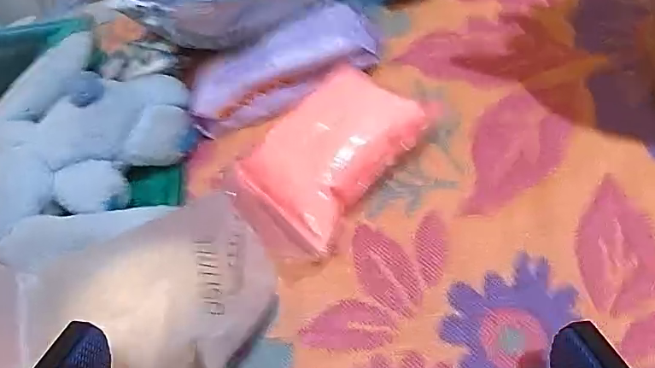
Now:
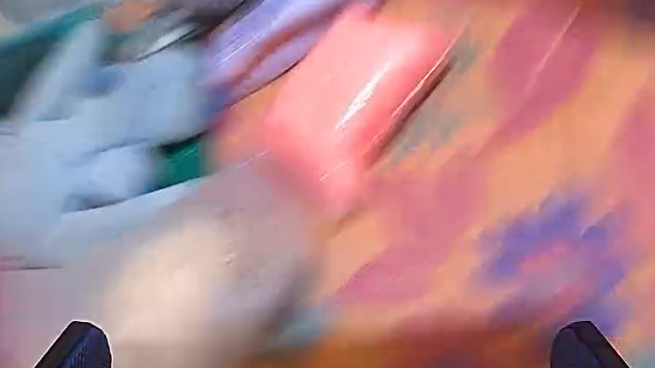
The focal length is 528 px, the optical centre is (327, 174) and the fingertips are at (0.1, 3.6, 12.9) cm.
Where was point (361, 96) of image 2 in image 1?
[348, 149]
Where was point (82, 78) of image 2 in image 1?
[66, 86]
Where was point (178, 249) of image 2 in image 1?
[153, 266]
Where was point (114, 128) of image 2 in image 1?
[93, 141]
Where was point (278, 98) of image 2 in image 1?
[265, 140]
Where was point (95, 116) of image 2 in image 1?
[76, 126]
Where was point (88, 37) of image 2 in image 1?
[75, 47]
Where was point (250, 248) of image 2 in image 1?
[228, 275]
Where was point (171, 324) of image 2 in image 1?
[143, 338]
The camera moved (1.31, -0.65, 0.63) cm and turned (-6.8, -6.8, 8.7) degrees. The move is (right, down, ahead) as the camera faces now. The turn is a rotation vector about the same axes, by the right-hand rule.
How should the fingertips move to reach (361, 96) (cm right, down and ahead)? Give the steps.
Match in image 1: (348, 149)
Lens distortion: small
With the camera's turn undone = (348, 149) rotated by (6.8, 6.8, -8.7) degrees = (403, 77)
Parallax in x = 403 − 361 = 42 px
Pixels from centre = 403 − 327 = 76 px
Depth = (focal length × move right − pixels from centre × move ahead) ÷ parallax = (528 × 1.31 − 76 × 0.63) ÷ 42 = (691.68 − 47.88) ÷ 42 = 643.8 ÷ 42 = 15.3 cm
Right of the camera = (x − centre x) × depth ÷ focal length = (361 − 327) × 15.3 ÷ 528 = 1.0 cm
Down from the camera = (y − centre y) × depth ÷ focal length = (96 − 174) × 15.3 ÷ 528 = -2.3 cm
Offset = (right, down, depth) − fingertips = (1.0, -2.3, 15.3) − (0.1, 3.6, 12.9) = (0.9, -5.9, 2.4) cm
Between the fingers? no
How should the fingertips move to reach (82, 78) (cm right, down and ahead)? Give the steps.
Match in image 1: (66, 86)
Lens distortion: too large to triangulate
Depth ≈ 23.7 cm
Right of the camera ≈ -12.1 cm
Down from the camera ≈ -4.8 cm
Offset = (right, down, depth) − fingertips = (-12.1, -4.8, 23.7) − (0.1, 3.6, 12.9) = (-12.2, -8.4, 10.8) cm
Between the fingers? no
